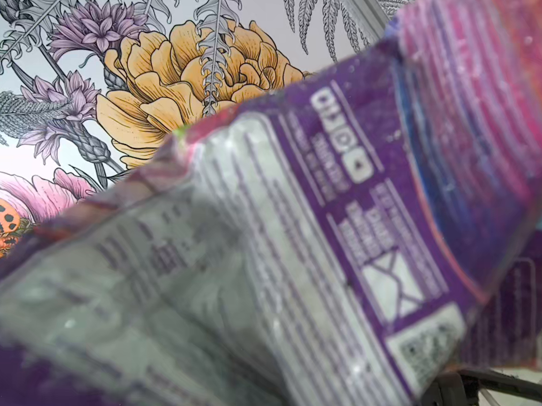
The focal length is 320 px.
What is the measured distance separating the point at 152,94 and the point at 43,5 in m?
0.17

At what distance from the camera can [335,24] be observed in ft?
1.93

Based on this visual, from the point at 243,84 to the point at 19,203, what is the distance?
0.40m

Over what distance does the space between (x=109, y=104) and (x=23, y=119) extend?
11.6cm

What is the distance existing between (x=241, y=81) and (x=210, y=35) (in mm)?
84

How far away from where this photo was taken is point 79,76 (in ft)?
1.81

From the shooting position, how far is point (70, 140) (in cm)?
57.4

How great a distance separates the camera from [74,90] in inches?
21.91

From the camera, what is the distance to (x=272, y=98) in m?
0.06

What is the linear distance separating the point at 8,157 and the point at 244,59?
38.7 cm

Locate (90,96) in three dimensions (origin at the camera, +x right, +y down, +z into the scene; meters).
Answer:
(-0.278, -0.161, 0.562)

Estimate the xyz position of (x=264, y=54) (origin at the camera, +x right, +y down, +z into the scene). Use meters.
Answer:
(-0.008, -0.258, 0.583)

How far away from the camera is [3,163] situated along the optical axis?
1.861 feet

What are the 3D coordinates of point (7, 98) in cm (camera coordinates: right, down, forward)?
(-37.9, -14.8, 54.6)

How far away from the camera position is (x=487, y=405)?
0.22m

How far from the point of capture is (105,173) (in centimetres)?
59.6

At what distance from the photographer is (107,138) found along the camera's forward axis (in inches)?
22.90
